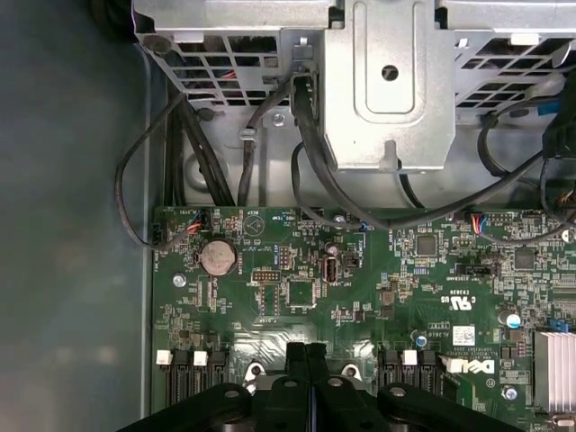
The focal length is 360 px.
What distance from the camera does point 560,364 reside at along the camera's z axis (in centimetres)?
19.8

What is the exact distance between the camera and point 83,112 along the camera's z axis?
146 mm

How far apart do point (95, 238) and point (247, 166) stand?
101mm

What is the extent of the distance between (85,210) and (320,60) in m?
0.11

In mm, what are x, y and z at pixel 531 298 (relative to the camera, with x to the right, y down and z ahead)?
(145, 46, 209)

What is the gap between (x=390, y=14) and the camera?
0.431 feet

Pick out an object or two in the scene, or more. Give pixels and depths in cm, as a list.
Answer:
- round coin battery (218,257): 20.6 cm
- green board (360,298): 21.0 cm
- grey metal drive cage (387,90): 13.1 cm

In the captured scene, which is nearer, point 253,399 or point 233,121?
point 253,399

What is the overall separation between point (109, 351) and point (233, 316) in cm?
6.8

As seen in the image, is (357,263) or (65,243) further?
(357,263)

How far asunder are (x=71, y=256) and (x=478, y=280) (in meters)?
0.21

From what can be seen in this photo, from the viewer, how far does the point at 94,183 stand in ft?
0.51

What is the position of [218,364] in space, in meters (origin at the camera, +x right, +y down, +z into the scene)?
(-0.037, 0.080, 0.197)

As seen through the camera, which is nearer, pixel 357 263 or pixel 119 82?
pixel 119 82

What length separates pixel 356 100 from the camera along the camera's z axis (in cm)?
13.1

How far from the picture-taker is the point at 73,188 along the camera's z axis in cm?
14.0

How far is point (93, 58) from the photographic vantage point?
0.496ft

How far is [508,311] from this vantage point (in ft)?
0.68
